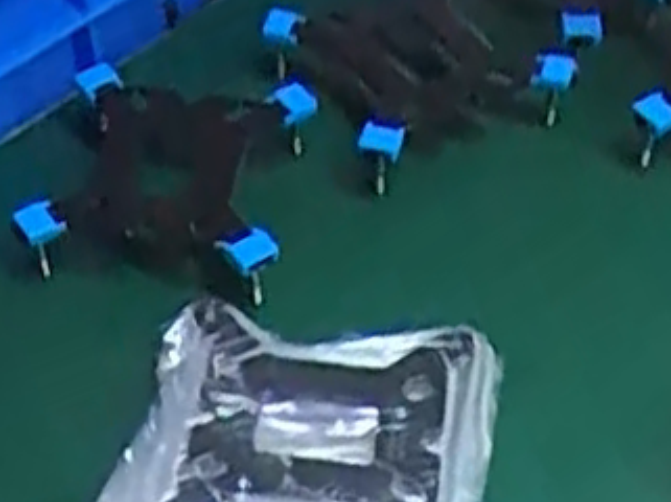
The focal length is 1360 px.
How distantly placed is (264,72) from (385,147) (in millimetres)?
78

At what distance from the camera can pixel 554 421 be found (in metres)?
0.545

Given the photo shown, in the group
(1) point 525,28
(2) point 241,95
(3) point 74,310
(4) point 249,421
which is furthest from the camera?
(1) point 525,28

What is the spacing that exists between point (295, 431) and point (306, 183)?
13.9 centimetres

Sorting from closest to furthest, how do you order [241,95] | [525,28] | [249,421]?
[249,421]
[241,95]
[525,28]

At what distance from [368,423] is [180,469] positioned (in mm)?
57

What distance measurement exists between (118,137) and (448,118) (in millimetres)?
126

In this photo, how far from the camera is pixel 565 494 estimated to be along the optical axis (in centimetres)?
53.5

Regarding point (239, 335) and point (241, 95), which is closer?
point (239, 335)

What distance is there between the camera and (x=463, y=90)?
527 millimetres

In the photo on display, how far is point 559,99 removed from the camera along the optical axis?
1.731 ft

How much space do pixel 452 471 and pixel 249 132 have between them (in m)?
0.159

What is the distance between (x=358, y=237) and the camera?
528mm

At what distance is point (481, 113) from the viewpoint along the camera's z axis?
0.526 meters

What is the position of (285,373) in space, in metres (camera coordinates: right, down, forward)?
(-0.015, 0.037, 0.410)

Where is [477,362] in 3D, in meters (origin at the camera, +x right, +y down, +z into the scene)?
(0.044, 0.035, 0.421)

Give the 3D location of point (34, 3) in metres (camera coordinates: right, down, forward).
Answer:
(-0.114, -0.093, 0.510)

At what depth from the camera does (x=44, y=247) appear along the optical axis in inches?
18.07

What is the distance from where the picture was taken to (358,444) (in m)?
0.398

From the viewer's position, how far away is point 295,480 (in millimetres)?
383

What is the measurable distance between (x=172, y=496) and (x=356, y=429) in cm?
5.9

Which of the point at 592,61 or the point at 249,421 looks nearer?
the point at 249,421

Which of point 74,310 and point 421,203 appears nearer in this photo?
point 74,310
